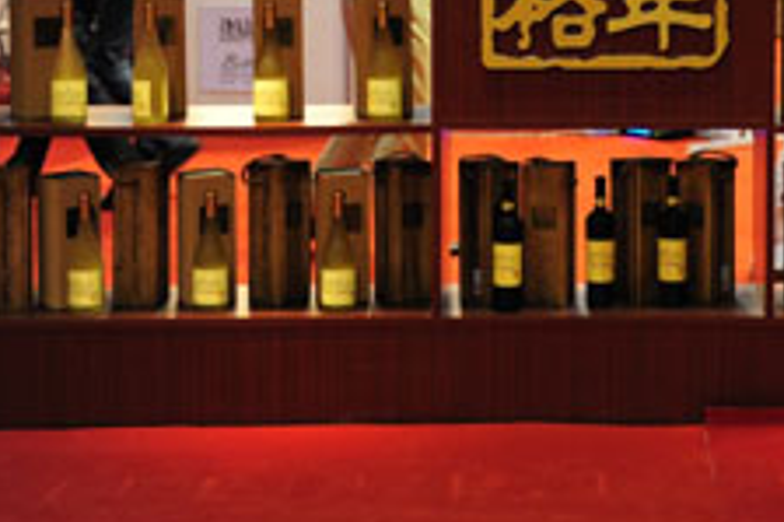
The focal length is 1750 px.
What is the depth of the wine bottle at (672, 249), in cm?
430.1
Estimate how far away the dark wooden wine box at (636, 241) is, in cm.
435.2
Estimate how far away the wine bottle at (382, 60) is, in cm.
423.8
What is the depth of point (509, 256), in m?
4.26
